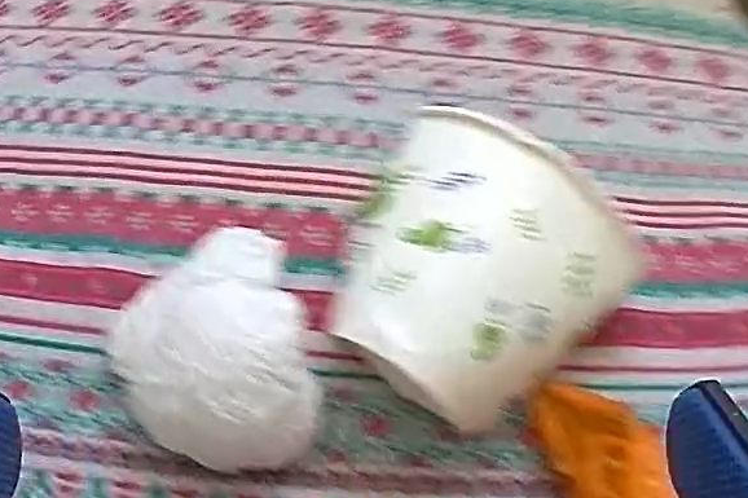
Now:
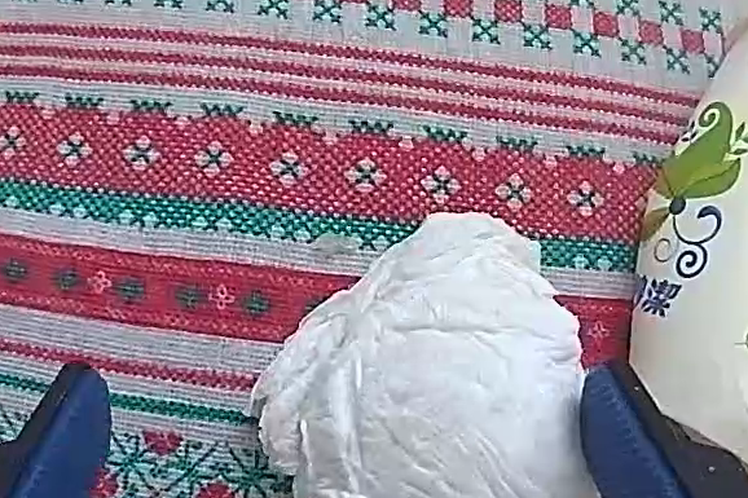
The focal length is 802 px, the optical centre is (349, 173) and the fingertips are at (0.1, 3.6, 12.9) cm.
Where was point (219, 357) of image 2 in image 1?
[94, 318]
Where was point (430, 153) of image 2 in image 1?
[223, 211]
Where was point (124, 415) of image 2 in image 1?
[35, 350]
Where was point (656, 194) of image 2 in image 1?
[352, 225]
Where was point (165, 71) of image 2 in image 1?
[74, 169]
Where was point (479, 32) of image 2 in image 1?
[260, 146]
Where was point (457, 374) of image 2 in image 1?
[221, 328]
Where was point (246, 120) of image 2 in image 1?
[118, 195]
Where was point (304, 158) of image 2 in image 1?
[150, 215]
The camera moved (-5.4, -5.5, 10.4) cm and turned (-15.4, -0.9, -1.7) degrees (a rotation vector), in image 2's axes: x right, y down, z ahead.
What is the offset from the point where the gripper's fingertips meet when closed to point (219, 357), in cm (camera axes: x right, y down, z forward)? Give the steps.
Match in image 1: (94, 318)
Lens distortion: small
Corrected for the turn = (94, 318) rotated by (15.4, 0.9, 1.7) degrees = (110, 93)
Shift in y = 93 − 357 = -264 px
Pixels from centre = 93 − 173 = -80 px
Depth = (focal length × move down − pixels from centre × move ahead) / shift = (802 × (-5.5) − (-80) × 10.4) / (-264) = (-4411 − (-832)) / (-264) = -3579 / (-264) = 13.6 cm
Right of the camera = (x − centre x) × depth / focal length = (219 − 349) × 13.6 / 802 = -2.2 cm
Down from the camera = (y − centre y) × depth / focal length = (357 − 173) × 13.6 / 802 = 3.1 cm
From the fingertips = (right, down, depth) − fingertips = (-2.2, 3.1, 13.6) − (0.1, 3.6, 12.9) = (-2.3, -0.5, 0.7) cm
Between the fingers? maybe
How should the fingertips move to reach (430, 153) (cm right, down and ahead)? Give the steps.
Match in image 1: (223, 211)
Lens distortion: small
Corrected for the turn = (223, 211) rotated by (15.4, 0.9, 1.7) degrees = (235, -11)
Shift in x = 235 − 430 = -195 px
Pixels from centre = 235 − 349 = -114 px
Depth = (focal length × move right − pixels from centre × move ahead) / shift = (802 × (-5.4) − (-114) × 10.4) / (-195) = (-4330.8 − (-1185.6)) / (-195) = -3145.2 / (-195) = 16.1 cm
Right of the camera = (x − centre x) × depth / focal length = (430 − 349) × 16.1 / 802 = 1.6 cm
Down from the camera = (y − centre y) × depth / focal length = (153 − 173) × 16.1 / 802 = -0.4 cm
From the fingertips = (right, down, depth) − fingertips = (1.6, -0.4, 16.1) − (0.1, 3.6, 12.9) = (1.5, -4.0, 3.2) cm
Between the fingers? no
